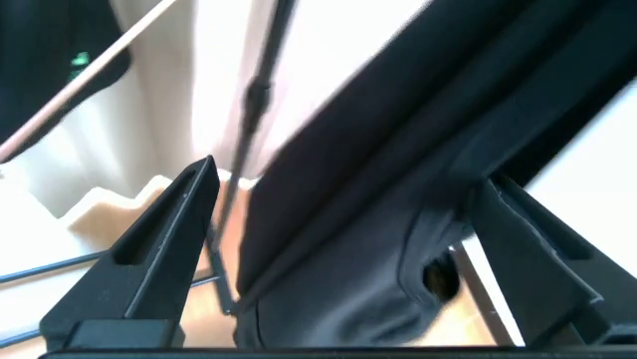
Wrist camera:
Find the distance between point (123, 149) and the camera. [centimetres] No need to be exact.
84 cm
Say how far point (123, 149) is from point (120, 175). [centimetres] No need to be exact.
11 cm
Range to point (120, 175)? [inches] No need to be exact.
36 in
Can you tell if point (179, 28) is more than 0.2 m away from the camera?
yes
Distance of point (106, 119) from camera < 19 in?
no
